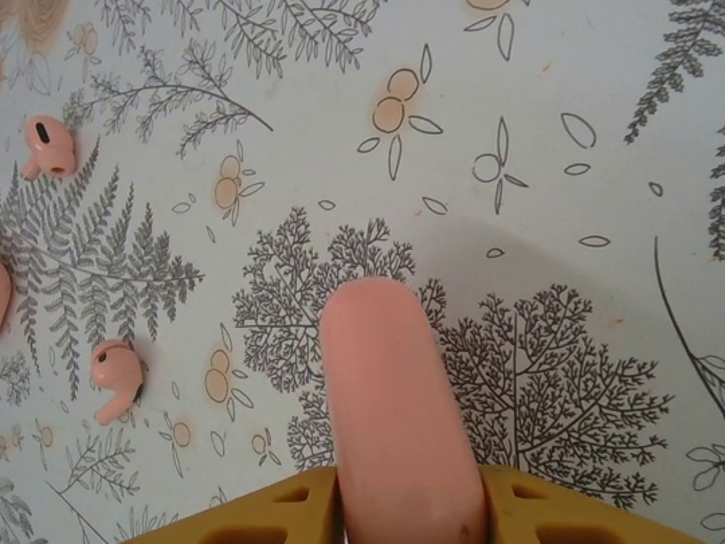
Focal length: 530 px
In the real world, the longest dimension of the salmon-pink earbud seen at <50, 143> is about 0.022 metres.
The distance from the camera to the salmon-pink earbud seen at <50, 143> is 0.201 metres.
